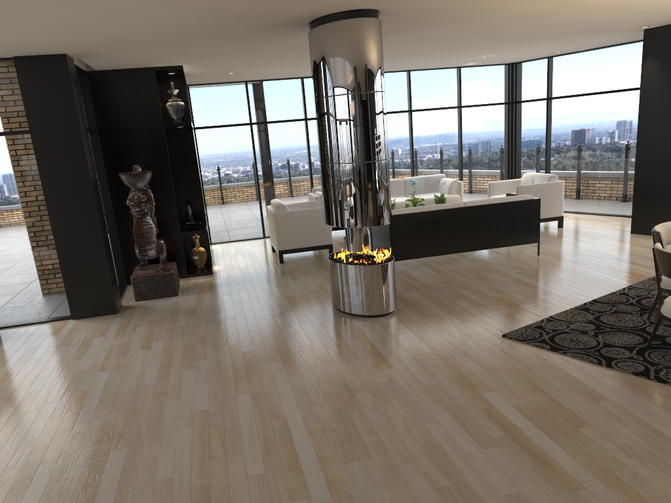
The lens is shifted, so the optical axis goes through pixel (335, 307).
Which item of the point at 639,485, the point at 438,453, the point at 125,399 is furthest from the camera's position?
the point at 125,399

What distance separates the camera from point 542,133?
10.7 meters

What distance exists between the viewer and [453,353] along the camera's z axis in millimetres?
4613

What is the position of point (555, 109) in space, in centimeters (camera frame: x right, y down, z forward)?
(397, -355, 1041)

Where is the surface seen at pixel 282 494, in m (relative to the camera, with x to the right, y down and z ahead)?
(-0.28, 0.97, 2.99)

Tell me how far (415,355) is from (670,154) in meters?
5.49

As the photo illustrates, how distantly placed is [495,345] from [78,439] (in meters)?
3.17

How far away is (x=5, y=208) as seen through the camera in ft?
20.1

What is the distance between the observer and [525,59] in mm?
10480

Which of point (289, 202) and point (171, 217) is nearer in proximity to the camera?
point (171, 217)

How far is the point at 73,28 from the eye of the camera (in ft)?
15.3

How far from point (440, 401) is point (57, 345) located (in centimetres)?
386

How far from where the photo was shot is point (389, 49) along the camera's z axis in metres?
7.52

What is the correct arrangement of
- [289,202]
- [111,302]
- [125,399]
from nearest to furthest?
[125,399]
[111,302]
[289,202]

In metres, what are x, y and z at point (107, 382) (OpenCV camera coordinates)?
(-1.82, 0.61, 4.63)

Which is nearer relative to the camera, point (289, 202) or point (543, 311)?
point (543, 311)

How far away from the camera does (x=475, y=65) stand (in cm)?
1065

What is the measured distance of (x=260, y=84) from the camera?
1006 centimetres

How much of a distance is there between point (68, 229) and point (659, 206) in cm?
759

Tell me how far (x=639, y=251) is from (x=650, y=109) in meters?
2.05

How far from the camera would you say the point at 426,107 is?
10790mm

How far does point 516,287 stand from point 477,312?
0.95 metres

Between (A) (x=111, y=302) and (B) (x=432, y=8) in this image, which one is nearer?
(B) (x=432, y=8)
